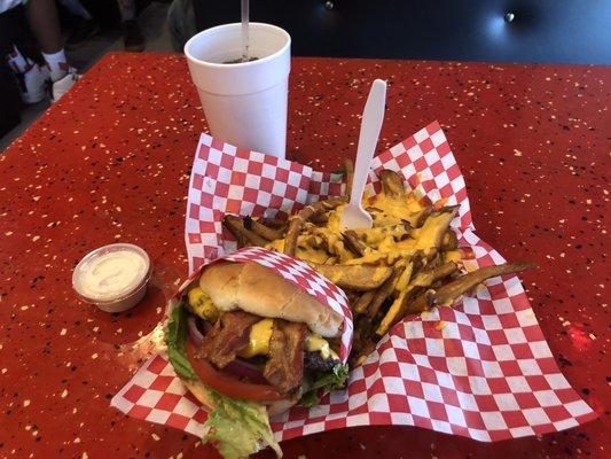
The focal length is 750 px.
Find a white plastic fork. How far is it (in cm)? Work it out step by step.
Position in the image: (365, 156)
Endpoints: (352, 228), (380, 79)
Size in the image = √((380 - 352)² + (228 - 79)²) = 152 px
Actual size ≈ 12.3 cm
Depth = focal length · actual size / size in the image = 750 · 12.3 / 152 = 60.7 cm
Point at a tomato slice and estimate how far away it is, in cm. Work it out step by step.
Position in the image: (230, 381)
Endpoints: (187, 357), (280, 399)
Size in the image = √((280 - 187)² + (399 - 357)²) = 102 px
Actual size ≈ 7.1 cm
Depth = focal length · actual size / size in the image = 750 · 7.1 / 102 = 52.2 cm
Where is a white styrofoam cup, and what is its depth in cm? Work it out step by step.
Position in the image: (243, 85)
Endpoints: (224, 25), (267, 153)
Size in the image = √((267 - 224)² + (153 - 25)²) = 135 px
Actual size ≈ 12.2 cm
Depth = focal length · actual size / size in the image = 750 · 12.2 / 135 = 67.8 cm
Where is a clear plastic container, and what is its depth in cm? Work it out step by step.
Position in the image: (112, 277)
Endpoints: (73, 288), (150, 266)
Size in the image = √((150 - 73)² + (288 - 266)²) = 80 px
Actual size ≈ 6.7 cm
Depth = focal length · actual size / size in the image = 750 · 6.7 / 80 = 62.8 cm
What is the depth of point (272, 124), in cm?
70.0
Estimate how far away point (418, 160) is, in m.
0.71
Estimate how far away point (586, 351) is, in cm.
59.2
